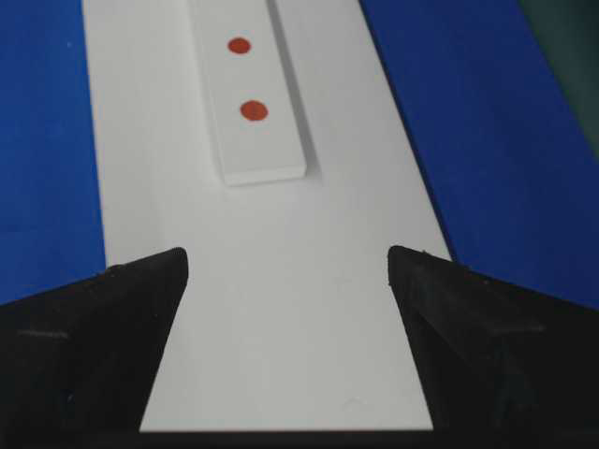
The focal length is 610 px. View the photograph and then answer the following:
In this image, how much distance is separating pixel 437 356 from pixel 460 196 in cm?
31.2

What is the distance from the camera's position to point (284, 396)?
34.8 centimetres

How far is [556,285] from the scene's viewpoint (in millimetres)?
401

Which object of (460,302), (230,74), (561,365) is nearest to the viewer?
(561,365)

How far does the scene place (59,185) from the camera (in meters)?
0.401

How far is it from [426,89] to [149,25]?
22.0 cm

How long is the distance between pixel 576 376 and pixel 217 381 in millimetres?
289

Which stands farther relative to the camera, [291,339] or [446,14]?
[446,14]

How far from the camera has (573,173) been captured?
44.6 cm

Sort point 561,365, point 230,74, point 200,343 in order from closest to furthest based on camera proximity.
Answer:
point 561,365
point 200,343
point 230,74

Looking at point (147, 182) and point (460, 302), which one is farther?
point (147, 182)

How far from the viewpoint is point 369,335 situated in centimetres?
37.1

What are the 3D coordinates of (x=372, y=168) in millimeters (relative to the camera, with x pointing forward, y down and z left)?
(431, -46, -54)

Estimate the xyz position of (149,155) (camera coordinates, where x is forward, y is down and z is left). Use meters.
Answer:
(0.417, -0.053, 0.100)

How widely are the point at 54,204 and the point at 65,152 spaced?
41 mm

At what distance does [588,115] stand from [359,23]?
192 millimetres

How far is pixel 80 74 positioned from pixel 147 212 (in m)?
0.129

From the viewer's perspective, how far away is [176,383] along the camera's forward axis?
34.6 centimetres

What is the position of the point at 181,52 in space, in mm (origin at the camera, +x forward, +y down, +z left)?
(462, -137, 87)

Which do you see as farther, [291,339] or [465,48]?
[465,48]

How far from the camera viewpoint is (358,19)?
497mm

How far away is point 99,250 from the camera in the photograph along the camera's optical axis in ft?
1.254

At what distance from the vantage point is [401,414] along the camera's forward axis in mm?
350
